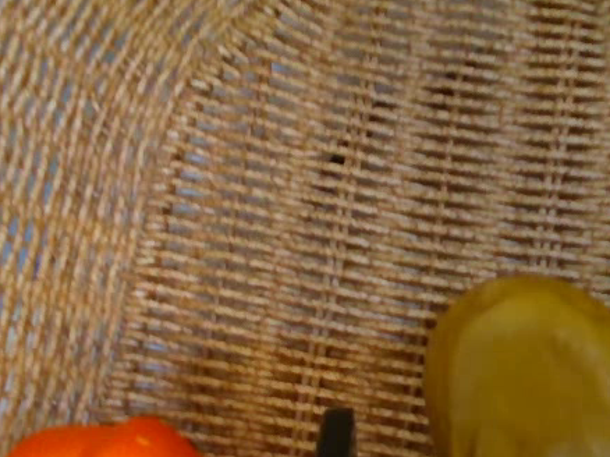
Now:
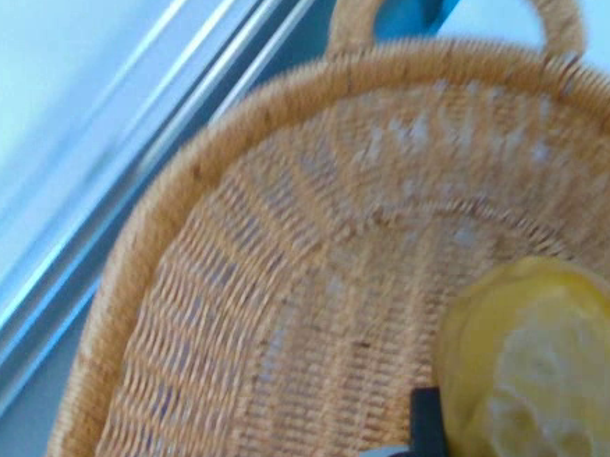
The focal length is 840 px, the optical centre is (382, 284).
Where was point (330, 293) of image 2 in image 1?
[280, 79]
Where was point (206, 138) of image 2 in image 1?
out of view
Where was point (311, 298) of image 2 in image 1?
[250, 88]
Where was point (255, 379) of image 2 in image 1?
[167, 212]
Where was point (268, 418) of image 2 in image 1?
[189, 271]
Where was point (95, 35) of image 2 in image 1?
out of view
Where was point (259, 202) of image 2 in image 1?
out of view
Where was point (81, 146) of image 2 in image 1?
out of view
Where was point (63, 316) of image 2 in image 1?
out of view
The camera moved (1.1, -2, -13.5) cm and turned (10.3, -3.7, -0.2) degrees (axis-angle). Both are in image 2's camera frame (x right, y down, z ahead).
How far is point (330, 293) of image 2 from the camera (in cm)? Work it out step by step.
Match in image 1: (280, 79)
Lens distortion: small
Without the rotation = (280, 79) rotated by (-10.3, 3.7, 0.2) degrees = (337, 234)
Disparity in y = 234 - 293 = -59 px
Pixels from centre = 234 - 284 = -50 px
Depth = (focal length · move down - pixels from centre · move ahead) / disparity = (840 · (-2) - (-50) · (-13.5)) / (-59) = (-1680 - 675) / (-59) = -2355 / (-59) = 39.9 cm
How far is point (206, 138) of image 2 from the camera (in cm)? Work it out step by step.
Match in image 1: out of view, so can't triangulate
Depth by eye ≈ 38.3 cm
